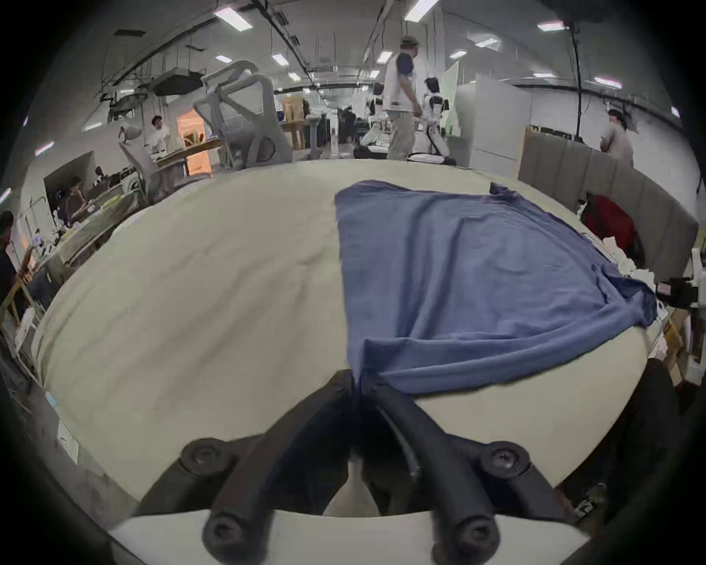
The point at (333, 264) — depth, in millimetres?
231

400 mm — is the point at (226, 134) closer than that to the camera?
No

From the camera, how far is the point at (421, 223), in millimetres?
306

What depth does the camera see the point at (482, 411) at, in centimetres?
10.8

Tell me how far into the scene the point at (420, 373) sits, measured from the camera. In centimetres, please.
12.5

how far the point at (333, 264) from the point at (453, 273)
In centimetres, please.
13.3

